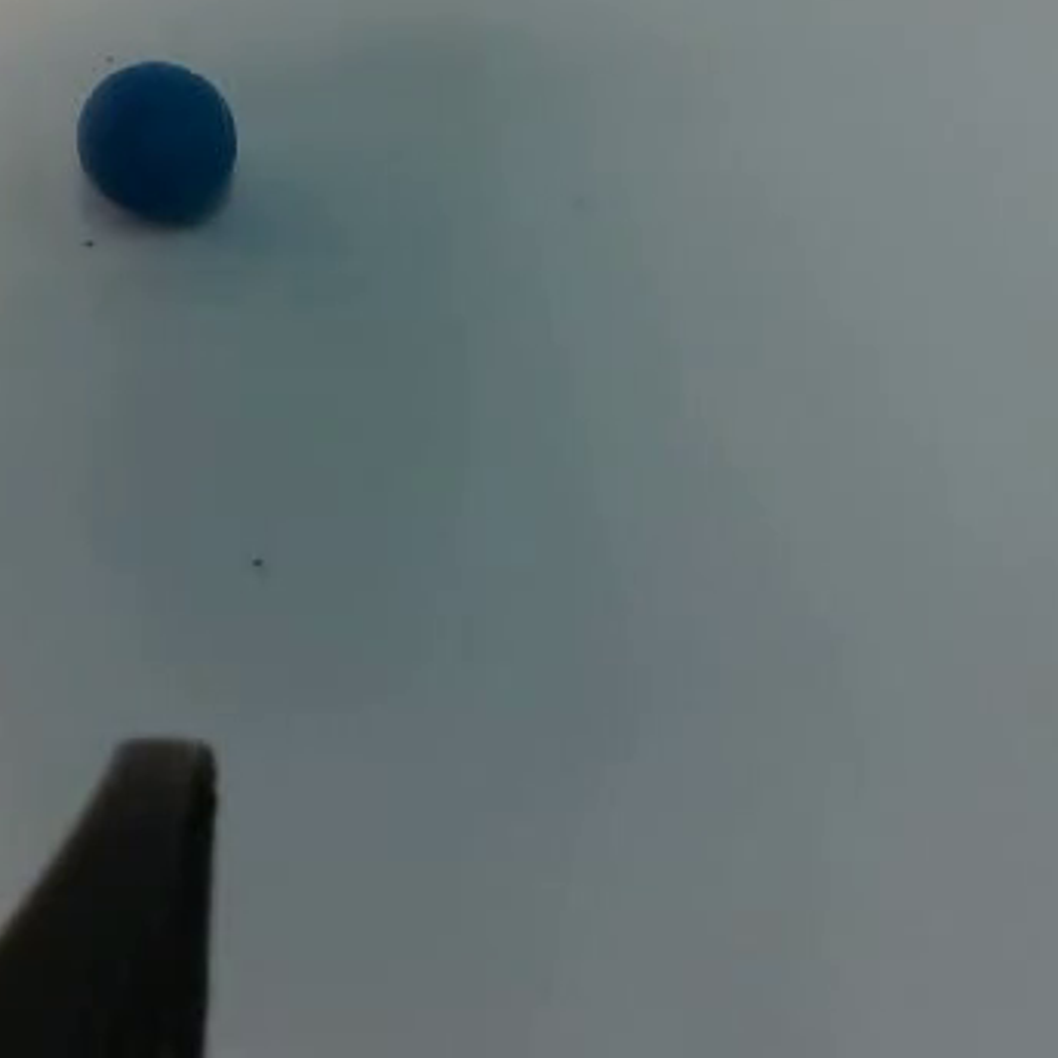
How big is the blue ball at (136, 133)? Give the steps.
True size ≈ 4.3 cm
Edges: (80, 115), (232, 166)
Size in the image = √((232 - 80)² + (166 - 115)²) = 160 px
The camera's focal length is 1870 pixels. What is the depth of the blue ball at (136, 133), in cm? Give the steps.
Distance from the camera = focal length × true size / size in the image = 1870 × 4.3 / 160 = 50.3 cm
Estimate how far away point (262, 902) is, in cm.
39.5
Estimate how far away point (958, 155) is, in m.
0.51
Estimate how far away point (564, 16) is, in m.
0.57
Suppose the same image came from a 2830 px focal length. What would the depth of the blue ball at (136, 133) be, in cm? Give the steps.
Distance from the camera = focal length × true size / size in the image = 2830 × 4.3 / 160 = 76.1 cm
